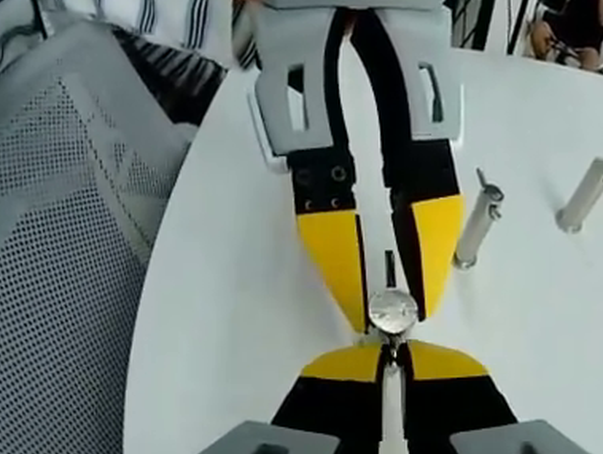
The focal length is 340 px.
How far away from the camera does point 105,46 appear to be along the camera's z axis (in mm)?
224

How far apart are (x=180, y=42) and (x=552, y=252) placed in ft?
0.980

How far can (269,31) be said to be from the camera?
11.4 centimetres

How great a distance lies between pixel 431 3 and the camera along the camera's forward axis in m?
0.107

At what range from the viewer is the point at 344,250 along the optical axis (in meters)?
0.112

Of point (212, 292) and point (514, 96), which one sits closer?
point (212, 292)

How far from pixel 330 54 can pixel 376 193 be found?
144mm

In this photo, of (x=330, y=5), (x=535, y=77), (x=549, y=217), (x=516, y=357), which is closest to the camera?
(x=330, y=5)

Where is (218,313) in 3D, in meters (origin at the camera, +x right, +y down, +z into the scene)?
(-0.051, 0.052, 0.195)

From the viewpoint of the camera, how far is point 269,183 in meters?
0.262

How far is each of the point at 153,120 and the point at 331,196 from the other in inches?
9.38

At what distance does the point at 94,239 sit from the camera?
21.4 cm

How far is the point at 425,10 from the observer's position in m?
0.112

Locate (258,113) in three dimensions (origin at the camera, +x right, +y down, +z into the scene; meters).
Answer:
(-0.016, -0.040, 0.115)

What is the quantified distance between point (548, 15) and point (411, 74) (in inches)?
93.14

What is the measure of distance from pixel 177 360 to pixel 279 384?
0.061 meters

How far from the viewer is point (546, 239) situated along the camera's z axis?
204 millimetres

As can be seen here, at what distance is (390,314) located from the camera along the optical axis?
0.389 feet

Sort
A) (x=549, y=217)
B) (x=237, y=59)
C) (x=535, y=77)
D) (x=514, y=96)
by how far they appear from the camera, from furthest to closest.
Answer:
1. (x=535, y=77)
2. (x=514, y=96)
3. (x=549, y=217)
4. (x=237, y=59)

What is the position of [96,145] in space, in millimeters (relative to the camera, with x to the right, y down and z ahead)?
(-165, -56, 224)

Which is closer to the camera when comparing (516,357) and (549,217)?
(516,357)

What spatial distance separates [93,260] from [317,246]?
18.7cm
